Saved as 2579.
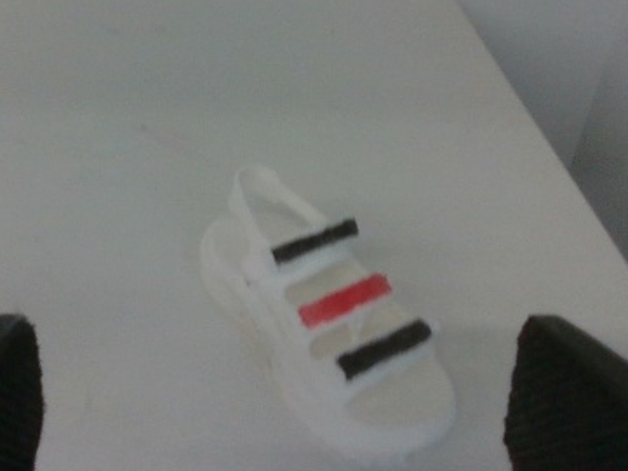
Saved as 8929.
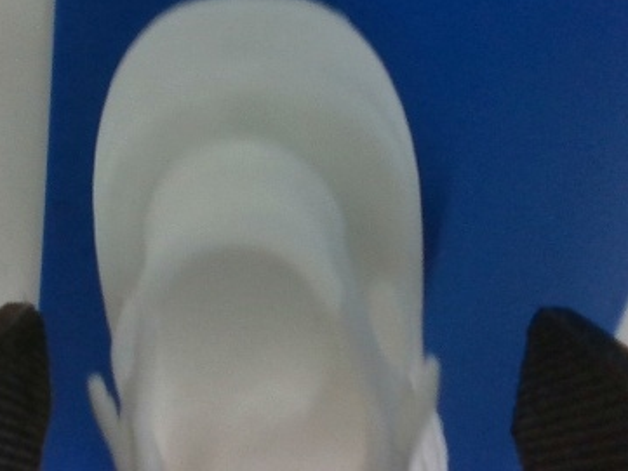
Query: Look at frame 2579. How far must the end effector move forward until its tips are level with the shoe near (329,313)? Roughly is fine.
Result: About 15 cm.
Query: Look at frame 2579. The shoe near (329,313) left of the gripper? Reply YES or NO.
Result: NO
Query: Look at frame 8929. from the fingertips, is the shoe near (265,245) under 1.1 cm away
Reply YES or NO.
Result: NO
